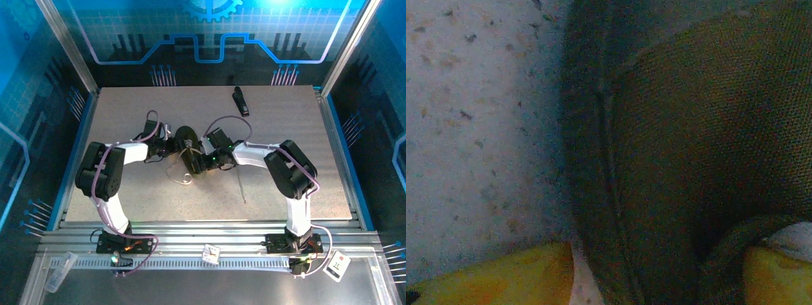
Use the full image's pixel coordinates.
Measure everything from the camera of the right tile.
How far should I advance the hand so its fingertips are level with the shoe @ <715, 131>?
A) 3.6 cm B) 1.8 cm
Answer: B) 1.8 cm
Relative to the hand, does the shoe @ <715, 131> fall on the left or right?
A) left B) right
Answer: B) right
